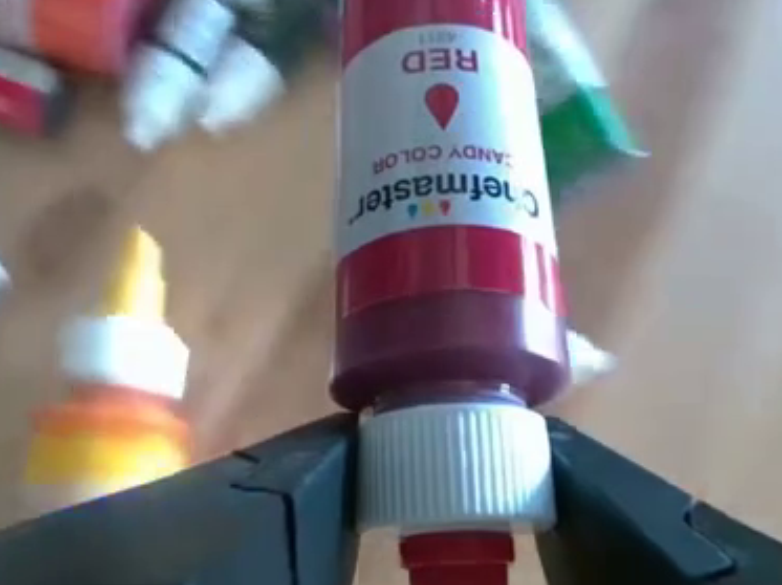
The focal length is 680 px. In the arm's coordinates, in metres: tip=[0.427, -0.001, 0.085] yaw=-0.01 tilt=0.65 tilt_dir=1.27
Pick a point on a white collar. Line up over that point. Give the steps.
White collar: pixel (458, 464)
Where the gripper would land: (455, 439)
Error right in the image ≈ -0.007 m
Error up in the image ≈ -0.005 m
Image right, in the arm's axes = (cos(yaw), sin(yaw)) = (cos(-0.01), sin(-0.01)) = (1.000, -0.010)
Image up, in the arm's axes = (-sin(yaw), cos(yaw)) = (0.010, 1.000)
Move = error right × image right + error up × image up = -0.007 × (1.000, -0.010) + (-0.005) × (0.010, 1.000) = (-0.007, -0.005) m
Target = tip + move = (0.427, -0.001) + (-0.007, -0.005) = (0.420, -0.006) m
Distance to move = √((-0.007)² + (-0.005)²) = 0.009 m
Already lined up (within 0.02 m)? 0.009 < 0.02, so yes
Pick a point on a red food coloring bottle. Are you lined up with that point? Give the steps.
Red food coloring bottle: pixel (443, 181)
Where the gripper would land: (455, 439)
Error right in the image ≈ -0.006 m
Error up in the image ≈ 0.035 m
Image right, in the arm's axes = (cos(yaw), sin(yaw)) = (cos(-0.01), sin(-0.01)) = (1.000, -0.010)
Image up, in the arm's axes = (-sin(yaw), cos(yaw)) = (0.010, 1.000)
Move = error right × image right + error up × image up = -0.006 × (1.000, -0.010) + 0.035 × (0.010, 1.000) = (-0.006, 0.035) m
Target = tip + move = (0.427, -0.001) + (-0.006, 0.035) = (0.421, 0.034) m
Distance to move = √((-0.006)² + 0.035²) = 0.036 m
Lined up (within 0.02 m)? 0.036 ≥ 0.02, so no
